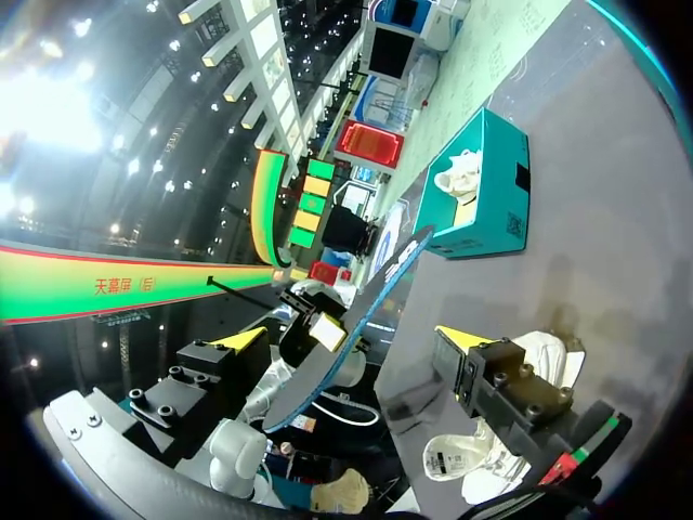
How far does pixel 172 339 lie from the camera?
213.33 inches

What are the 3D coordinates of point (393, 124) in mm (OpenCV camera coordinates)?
(1459, -4323, 7017)

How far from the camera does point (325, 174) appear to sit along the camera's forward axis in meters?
7.786

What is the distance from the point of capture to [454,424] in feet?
1.134

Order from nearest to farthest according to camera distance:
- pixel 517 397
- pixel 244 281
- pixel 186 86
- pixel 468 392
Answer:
1. pixel 517 397
2. pixel 468 392
3. pixel 186 86
4. pixel 244 281

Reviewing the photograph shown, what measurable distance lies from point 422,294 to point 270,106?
321.56 inches

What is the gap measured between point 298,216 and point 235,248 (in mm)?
2686

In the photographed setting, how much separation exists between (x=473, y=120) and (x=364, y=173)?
25.289ft

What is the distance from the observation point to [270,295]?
798.7cm

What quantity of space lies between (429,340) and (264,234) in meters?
7.832

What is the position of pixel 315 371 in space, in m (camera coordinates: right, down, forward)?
(-0.032, 0.109, 0.184)

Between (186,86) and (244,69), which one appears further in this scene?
(244,69)

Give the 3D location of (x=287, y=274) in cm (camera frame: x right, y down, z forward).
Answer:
(-235.4, 93.6, 822.5)

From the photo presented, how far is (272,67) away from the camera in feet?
17.881

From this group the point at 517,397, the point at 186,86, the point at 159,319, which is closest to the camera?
the point at 517,397

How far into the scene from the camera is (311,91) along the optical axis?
7324 millimetres

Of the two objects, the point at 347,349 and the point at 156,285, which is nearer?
the point at 347,349

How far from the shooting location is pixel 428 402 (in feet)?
1.586

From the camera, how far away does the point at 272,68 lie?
547.4 cm

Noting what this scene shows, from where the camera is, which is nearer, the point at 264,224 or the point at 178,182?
the point at 178,182

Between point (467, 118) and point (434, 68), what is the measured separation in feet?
11.956

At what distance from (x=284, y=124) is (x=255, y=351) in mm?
8943

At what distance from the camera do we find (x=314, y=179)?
7802mm
